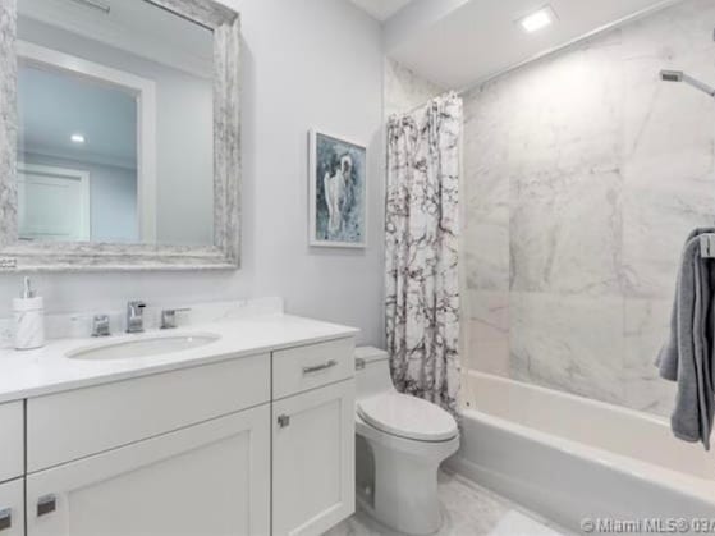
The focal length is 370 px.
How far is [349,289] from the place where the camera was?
6.77 feet

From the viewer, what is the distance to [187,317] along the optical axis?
1404 mm

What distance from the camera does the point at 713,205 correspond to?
1744 millimetres

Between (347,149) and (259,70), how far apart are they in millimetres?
572

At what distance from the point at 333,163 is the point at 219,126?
24.3 inches

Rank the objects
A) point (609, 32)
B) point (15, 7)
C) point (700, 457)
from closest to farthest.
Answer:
1. point (15, 7)
2. point (700, 457)
3. point (609, 32)

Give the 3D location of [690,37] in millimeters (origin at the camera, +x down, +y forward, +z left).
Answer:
(-1075, 1798, -1550)

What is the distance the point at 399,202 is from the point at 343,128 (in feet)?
1.66

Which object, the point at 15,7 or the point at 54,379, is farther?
the point at 15,7

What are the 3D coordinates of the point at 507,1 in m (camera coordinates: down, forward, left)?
(-1.24, 1.76, -0.69)

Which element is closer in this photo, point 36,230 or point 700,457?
point 36,230

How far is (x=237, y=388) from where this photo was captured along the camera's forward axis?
103 centimetres

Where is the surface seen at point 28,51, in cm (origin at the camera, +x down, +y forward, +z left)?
(-65, 110, 99)

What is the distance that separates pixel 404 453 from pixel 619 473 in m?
0.80

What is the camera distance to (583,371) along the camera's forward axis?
2.11m

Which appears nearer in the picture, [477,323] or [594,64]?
[594,64]

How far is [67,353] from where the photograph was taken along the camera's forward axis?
0.99 meters

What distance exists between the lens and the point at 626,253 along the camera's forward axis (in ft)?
6.51

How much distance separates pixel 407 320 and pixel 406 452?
742mm

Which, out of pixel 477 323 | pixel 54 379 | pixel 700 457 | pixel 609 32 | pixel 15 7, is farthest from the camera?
pixel 477 323

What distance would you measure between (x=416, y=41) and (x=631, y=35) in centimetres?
108

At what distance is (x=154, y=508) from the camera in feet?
2.92

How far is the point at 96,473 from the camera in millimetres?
794
